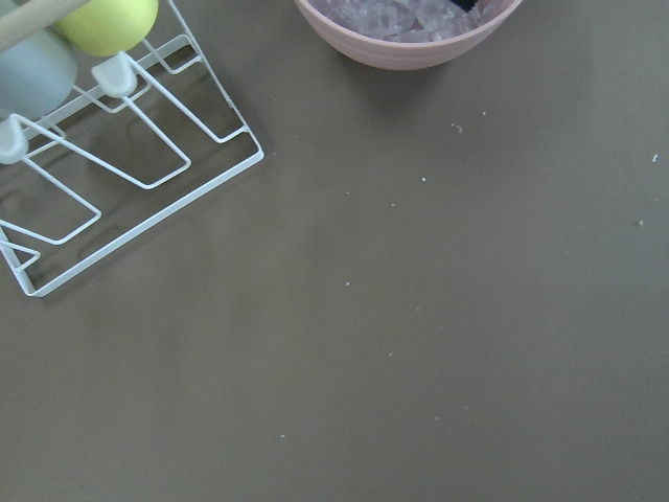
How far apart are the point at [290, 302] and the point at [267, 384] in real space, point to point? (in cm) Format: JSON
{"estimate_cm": 6.8}
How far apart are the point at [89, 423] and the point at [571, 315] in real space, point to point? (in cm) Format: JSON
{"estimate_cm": 40.0}
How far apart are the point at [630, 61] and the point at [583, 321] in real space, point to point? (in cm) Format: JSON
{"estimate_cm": 22.6}
